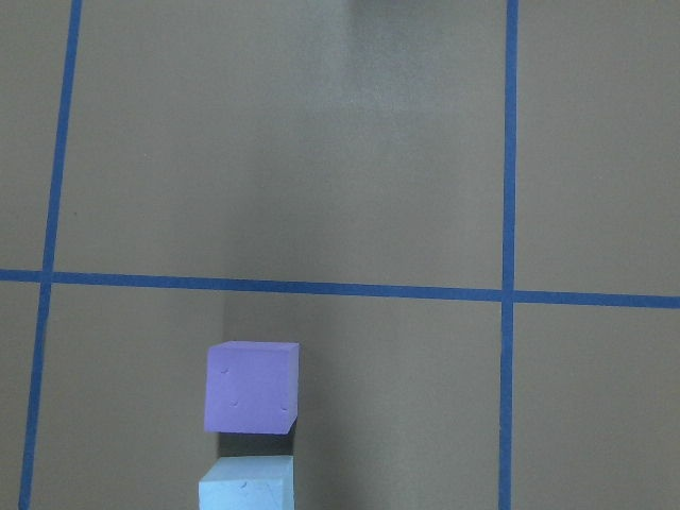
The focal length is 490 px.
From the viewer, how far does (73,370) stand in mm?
425

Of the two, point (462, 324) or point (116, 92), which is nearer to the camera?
point (462, 324)

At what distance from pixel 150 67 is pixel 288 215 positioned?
0.619ft

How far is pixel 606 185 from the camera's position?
0.42 m

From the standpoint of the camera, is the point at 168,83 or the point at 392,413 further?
the point at 168,83

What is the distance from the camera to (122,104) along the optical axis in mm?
447

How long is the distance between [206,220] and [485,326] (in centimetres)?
25.8

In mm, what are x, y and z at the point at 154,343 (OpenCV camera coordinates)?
(-161, 79, 425)

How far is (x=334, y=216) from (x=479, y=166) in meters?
0.14

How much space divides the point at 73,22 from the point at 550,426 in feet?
1.83

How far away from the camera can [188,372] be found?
0.42m

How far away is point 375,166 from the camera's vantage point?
43.2 centimetres

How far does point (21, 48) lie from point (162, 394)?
0.35 meters

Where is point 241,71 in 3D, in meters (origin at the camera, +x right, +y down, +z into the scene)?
(-0.089, -0.165, 0.445)

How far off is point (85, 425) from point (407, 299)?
297mm

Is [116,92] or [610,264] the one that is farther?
[116,92]

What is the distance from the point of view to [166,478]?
0.41 metres

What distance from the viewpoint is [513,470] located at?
15.90 inches

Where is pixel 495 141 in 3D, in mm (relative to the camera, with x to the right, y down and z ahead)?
(136, -98, 430)

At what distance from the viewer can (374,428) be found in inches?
16.18

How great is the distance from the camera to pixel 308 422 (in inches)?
16.30
